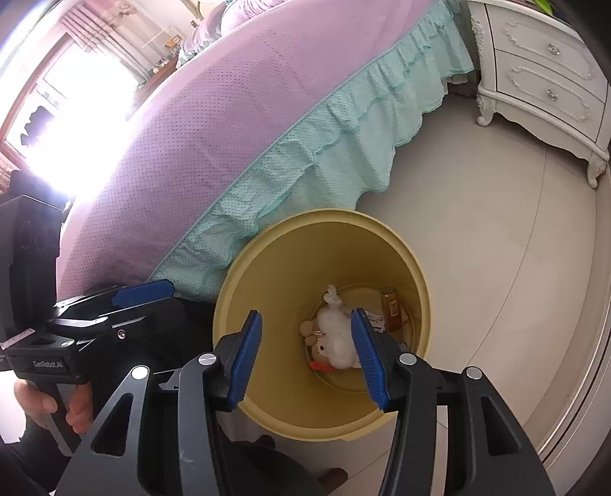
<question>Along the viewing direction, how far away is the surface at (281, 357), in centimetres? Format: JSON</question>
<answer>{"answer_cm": 40.9}</answer>
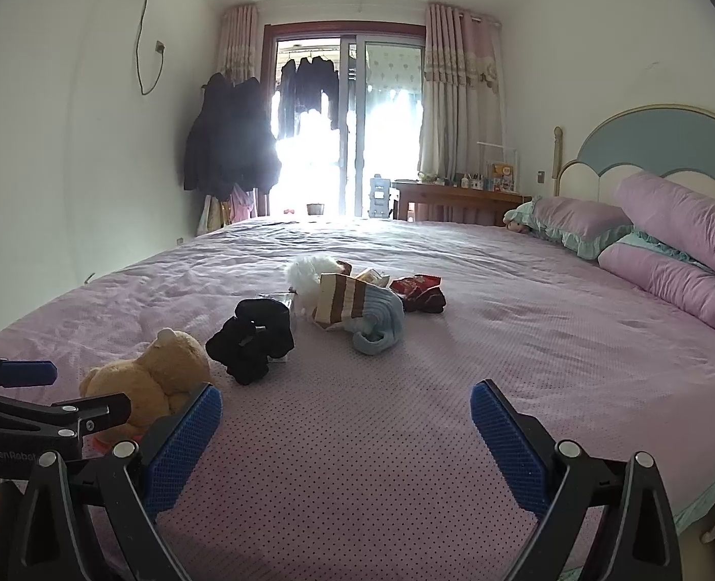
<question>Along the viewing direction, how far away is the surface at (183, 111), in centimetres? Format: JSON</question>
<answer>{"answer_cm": 177.2}</answer>
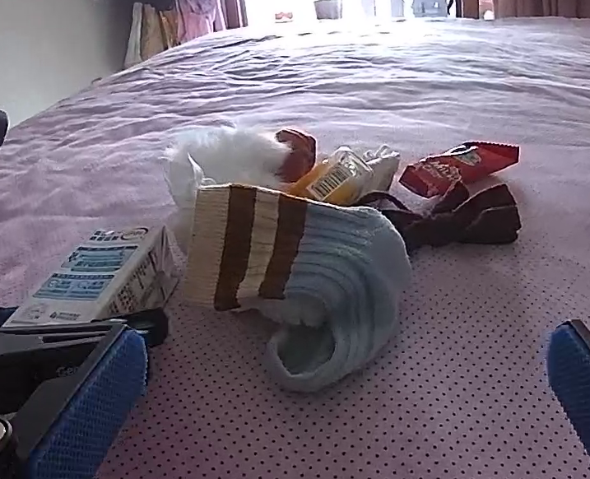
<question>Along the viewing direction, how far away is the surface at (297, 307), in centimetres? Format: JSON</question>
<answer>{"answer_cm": 22.3}</answer>
